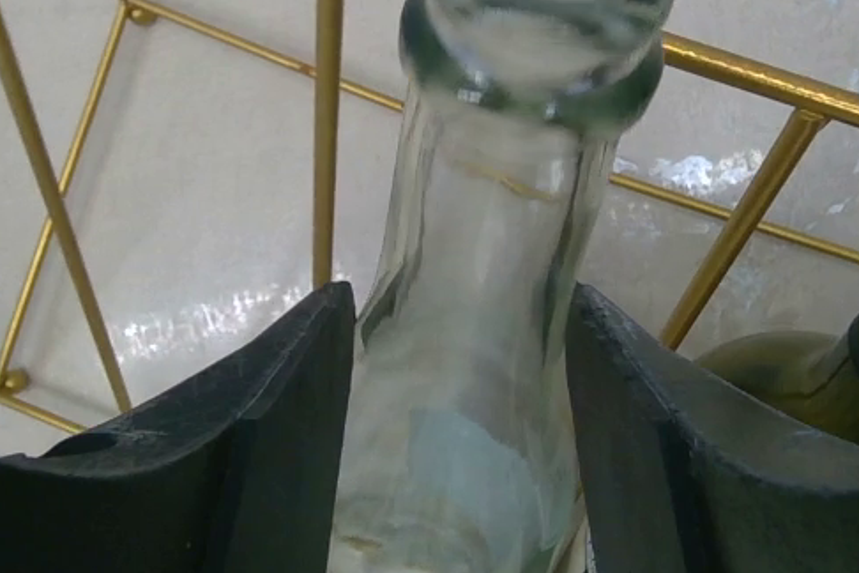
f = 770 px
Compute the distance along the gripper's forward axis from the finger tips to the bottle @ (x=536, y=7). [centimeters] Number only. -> 2
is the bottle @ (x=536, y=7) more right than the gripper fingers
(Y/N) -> Y
